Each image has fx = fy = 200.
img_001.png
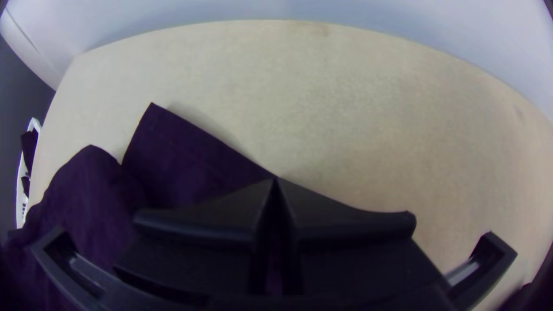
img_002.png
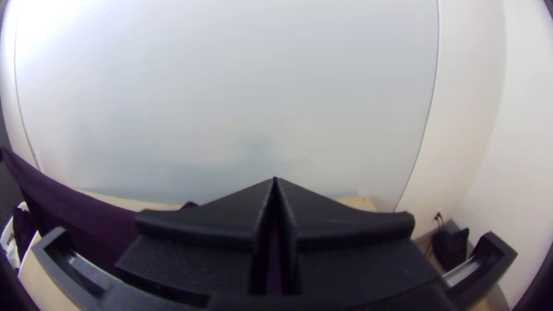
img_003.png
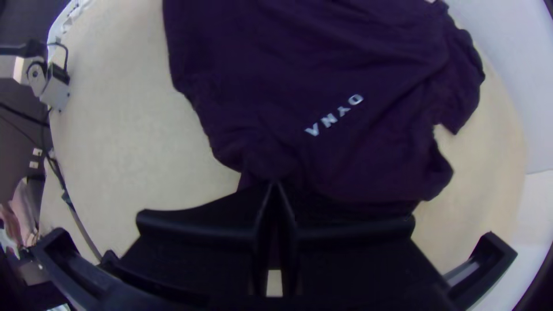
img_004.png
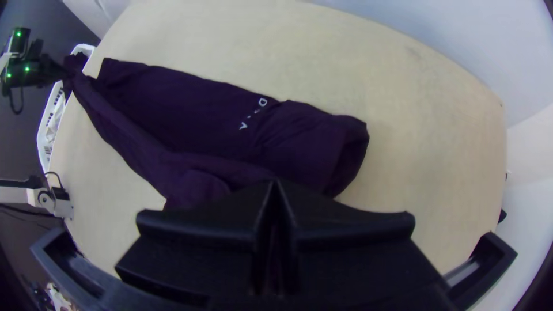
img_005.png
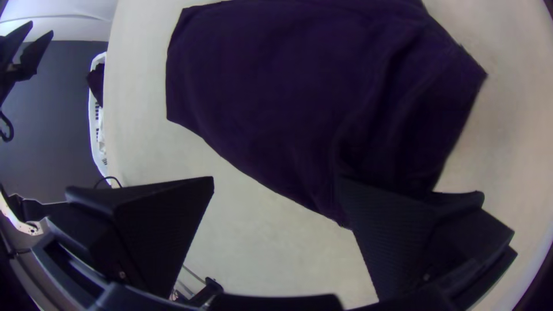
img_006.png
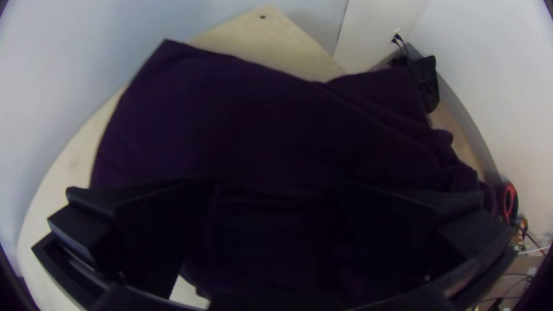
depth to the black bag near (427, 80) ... 93 centimetres
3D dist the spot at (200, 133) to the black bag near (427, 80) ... 131 centimetres
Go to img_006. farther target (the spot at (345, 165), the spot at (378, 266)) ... the spot at (345, 165)
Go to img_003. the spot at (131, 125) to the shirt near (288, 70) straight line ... 19 centimetres
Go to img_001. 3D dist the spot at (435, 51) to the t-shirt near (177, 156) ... 25 centimetres
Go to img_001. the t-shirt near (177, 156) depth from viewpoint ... 12 centimetres
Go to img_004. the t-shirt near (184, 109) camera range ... 28 centimetres
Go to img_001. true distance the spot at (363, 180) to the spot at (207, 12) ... 25 centimetres
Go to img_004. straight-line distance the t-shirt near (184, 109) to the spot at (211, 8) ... 26 centimetres
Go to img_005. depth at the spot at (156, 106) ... 31 centimetres
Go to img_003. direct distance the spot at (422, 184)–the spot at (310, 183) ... 10 centimetres
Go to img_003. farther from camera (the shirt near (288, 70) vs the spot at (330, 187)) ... the shirt near (288, 70)
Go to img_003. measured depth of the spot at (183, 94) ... 19 centimetres
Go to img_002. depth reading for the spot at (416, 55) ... 48 centimetres
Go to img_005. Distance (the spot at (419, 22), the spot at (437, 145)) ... 9 centimetres
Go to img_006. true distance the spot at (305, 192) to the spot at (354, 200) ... 3 centimetres
